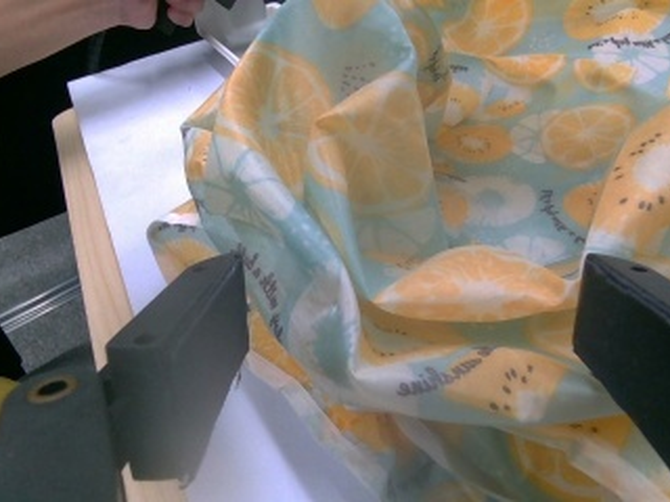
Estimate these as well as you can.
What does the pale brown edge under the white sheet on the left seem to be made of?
Wood, by the look of it.
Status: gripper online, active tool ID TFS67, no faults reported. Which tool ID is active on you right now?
My active tool ID is TFS67.
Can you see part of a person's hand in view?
Yes, at the top left.
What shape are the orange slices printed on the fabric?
Mostly round.
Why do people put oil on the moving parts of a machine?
Oil reduces friction and wear, so the parts move smoothly and last longer.
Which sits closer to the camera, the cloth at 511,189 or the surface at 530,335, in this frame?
The surface at 530,335, I think.
